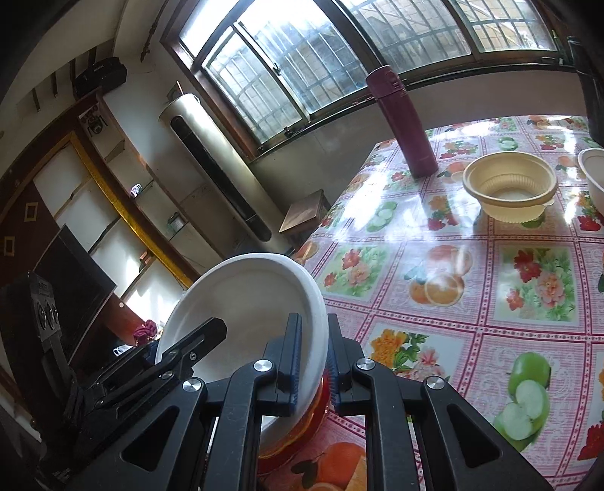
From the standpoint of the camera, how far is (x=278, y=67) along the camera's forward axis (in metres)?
1.240

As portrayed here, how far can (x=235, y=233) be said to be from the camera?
212.4cm

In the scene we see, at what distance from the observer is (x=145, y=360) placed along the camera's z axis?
13.3 centimetres

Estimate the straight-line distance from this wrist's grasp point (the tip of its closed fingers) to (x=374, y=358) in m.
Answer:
0.117

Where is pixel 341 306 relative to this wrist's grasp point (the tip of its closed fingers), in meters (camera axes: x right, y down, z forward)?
(0.041, 0.021, 0.154)

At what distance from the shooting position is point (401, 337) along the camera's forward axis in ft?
0.682

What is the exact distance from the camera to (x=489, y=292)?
17.6 cm

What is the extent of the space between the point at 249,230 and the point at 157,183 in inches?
35.83

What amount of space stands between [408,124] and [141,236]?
6.296 ft

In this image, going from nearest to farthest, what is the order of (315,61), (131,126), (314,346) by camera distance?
(314,346) → (315,61) → (131,126)

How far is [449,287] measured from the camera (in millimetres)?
211

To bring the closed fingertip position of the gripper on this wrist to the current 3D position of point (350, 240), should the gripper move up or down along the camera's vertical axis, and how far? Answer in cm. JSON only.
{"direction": "up", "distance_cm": 6.9}

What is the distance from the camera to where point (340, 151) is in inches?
56.65

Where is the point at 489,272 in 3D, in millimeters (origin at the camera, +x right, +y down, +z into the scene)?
(190, 13, 190)

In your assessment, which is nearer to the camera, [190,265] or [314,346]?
[314,346]

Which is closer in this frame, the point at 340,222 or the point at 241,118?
the point at 340,222

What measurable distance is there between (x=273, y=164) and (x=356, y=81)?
0.979 meters

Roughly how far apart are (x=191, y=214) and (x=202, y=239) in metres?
0.251

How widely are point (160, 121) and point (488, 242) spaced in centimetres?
211.4

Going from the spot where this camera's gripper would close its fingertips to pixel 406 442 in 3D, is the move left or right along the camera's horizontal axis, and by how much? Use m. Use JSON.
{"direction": "right", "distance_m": 0.025}

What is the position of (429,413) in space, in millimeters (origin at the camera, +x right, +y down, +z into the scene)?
(38, 48, 54)

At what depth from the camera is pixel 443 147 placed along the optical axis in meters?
0.431

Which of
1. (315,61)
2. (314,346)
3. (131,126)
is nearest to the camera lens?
(314,346)

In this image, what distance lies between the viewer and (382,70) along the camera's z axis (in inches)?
10.97

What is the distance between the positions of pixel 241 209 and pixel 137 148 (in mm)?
1118

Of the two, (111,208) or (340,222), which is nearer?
(340,222)

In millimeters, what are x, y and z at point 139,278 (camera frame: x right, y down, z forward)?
(-1386, 146, 1541)
